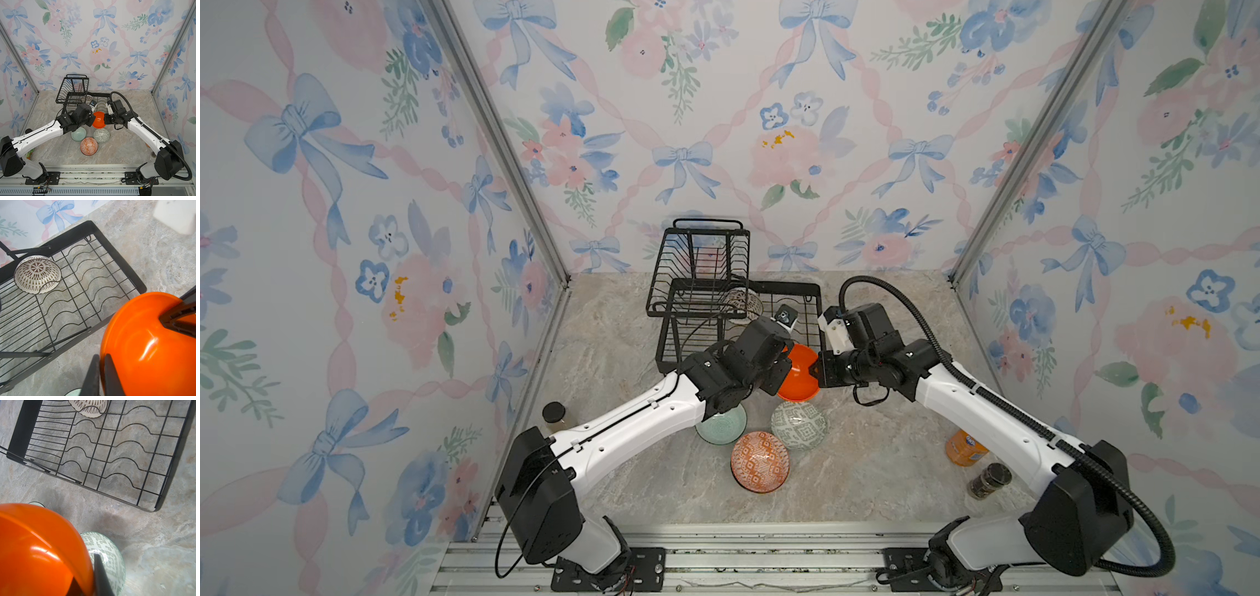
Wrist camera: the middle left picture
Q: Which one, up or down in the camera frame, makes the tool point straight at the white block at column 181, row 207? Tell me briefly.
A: Up, toward the white block at column 181, row 207.
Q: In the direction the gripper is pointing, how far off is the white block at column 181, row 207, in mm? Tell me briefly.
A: 24 millimeters ahead.
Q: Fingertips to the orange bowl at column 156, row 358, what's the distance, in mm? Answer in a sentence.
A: Distance is 77 millimeters.
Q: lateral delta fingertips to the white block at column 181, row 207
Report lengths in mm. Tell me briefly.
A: 48 millimeters to the right, more or less.
